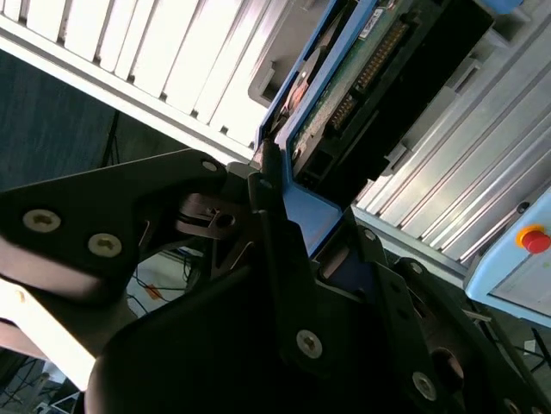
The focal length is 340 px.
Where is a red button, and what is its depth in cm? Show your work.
Position in the image: (536, 241)
Endpoints: (528, 233), (545, 250)
Span in pixels = √((545 - 528)² + (250 - 233)²) = 24 px
Real span ≈ 2.9 cm
Distance = focal length × real span / span in pixels = 340 × 2.9 / 24 = 41.1 cm
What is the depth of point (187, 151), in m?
0.109
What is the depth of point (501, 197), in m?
0.457
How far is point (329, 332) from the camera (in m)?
0.072
